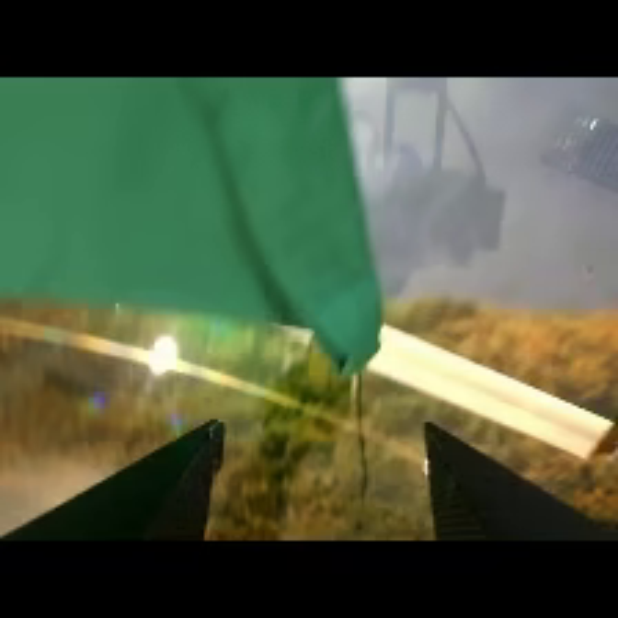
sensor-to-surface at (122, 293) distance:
28.9 cm
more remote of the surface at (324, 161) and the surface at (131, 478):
the surface at (324, 161)
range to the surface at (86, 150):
26.3 cm
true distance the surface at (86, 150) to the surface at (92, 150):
0.2 cm
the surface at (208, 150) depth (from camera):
25.6 cm
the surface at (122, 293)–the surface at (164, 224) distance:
4.0 cm
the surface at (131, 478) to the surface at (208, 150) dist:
16.6 cm
